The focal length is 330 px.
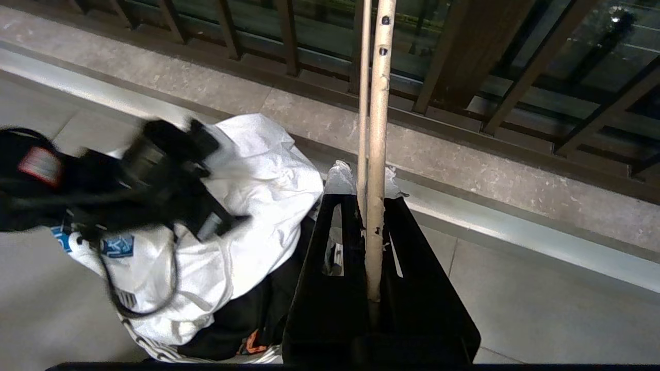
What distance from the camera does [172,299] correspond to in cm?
46.8

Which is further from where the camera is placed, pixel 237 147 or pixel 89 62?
pixel 89 62

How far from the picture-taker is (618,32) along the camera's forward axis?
415 millimetres

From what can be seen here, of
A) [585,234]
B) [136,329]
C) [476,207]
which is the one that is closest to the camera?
[136,329]

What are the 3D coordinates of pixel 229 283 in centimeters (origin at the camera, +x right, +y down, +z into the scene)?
(-14.7, 13.9, 47.7)

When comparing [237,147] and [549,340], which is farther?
[549,340]

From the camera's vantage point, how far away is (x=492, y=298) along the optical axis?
80.2 cm

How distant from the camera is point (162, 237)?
482mm

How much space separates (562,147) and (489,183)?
12.9cm

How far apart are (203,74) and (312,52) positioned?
10.08 inches

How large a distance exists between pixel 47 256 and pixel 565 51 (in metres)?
1.191

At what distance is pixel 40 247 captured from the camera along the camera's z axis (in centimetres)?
87.1

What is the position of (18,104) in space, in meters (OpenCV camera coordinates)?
(-0.988, -0.255, 1.051)

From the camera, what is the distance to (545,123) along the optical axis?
594 mm

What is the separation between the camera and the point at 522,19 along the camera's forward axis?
1.483 ft

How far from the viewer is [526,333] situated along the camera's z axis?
77.2 centimetres

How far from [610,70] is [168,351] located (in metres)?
0.727

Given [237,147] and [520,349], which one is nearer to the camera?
[237,147]

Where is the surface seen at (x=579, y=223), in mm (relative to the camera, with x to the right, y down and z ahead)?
(433, 67, 584)

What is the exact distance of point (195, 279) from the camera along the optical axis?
1.556 feet

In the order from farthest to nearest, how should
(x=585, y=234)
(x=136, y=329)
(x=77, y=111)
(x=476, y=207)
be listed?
(x=77, y=111) > (x=476, y=207) > (x=585, y=234) > (x=136, y=329)

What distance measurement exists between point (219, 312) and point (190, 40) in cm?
54.7

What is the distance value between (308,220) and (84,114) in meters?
0.927
